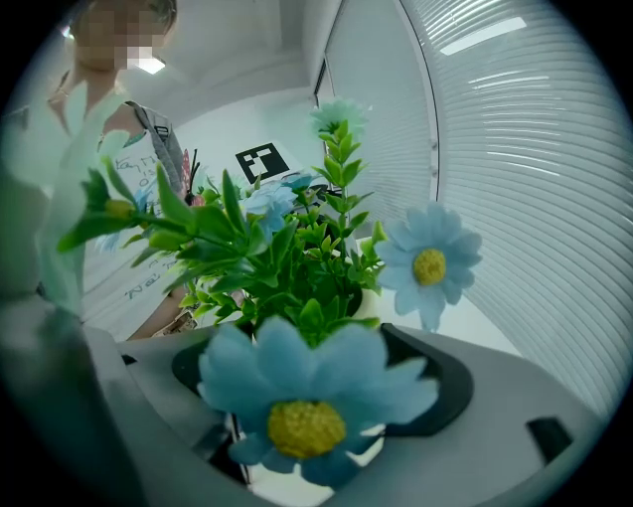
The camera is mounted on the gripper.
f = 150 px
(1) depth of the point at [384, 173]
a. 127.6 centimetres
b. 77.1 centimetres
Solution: b
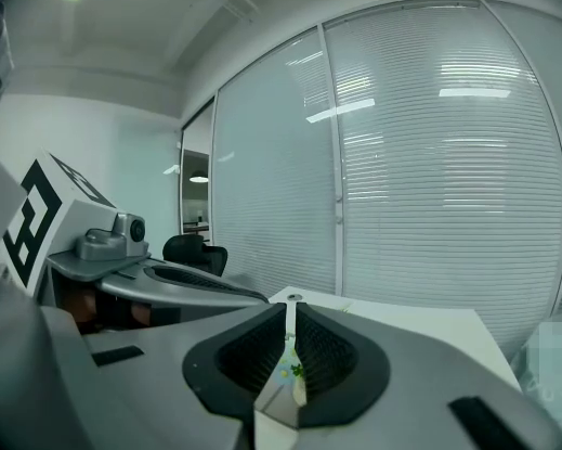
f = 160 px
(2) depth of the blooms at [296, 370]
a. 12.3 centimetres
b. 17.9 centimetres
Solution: b
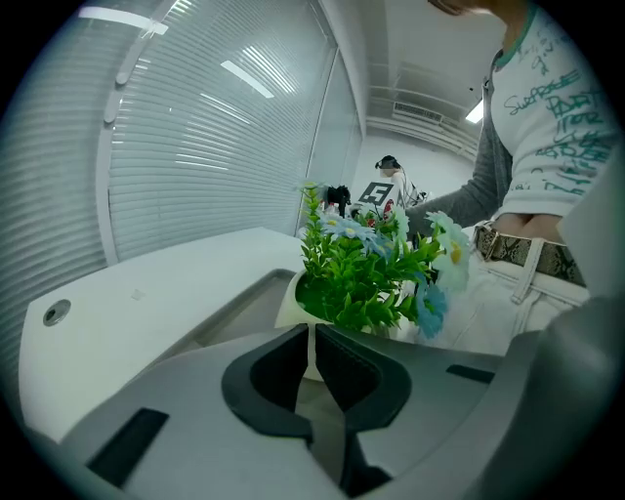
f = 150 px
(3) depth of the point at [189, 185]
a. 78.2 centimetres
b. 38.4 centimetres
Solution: b
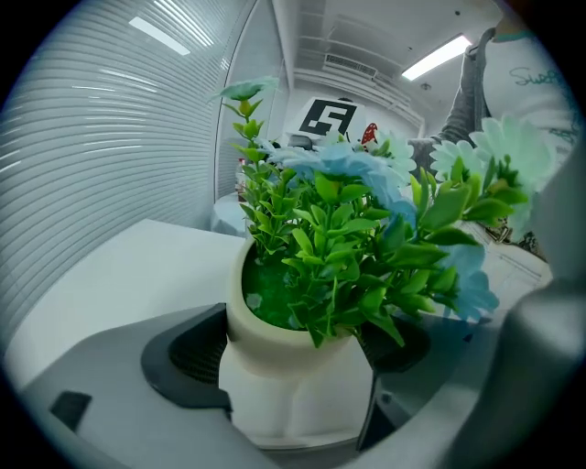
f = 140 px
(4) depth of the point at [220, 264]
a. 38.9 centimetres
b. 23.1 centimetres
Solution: b
